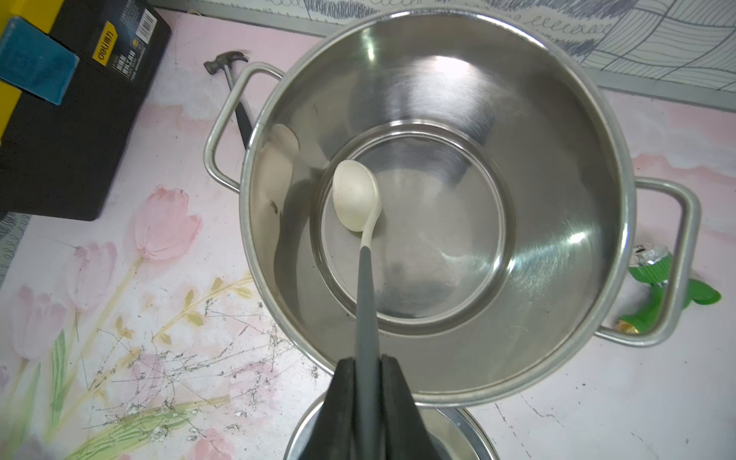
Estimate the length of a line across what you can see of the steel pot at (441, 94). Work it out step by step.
True size ≈ 26.0 cm
Opposite edges: (255, 282), (623, 136)
Size in the image = sqrt((623 - 255)^2 + (282 - 136)^2) = 396 px
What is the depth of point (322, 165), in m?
0.326
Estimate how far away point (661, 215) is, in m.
0.306
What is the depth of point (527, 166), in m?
0.261
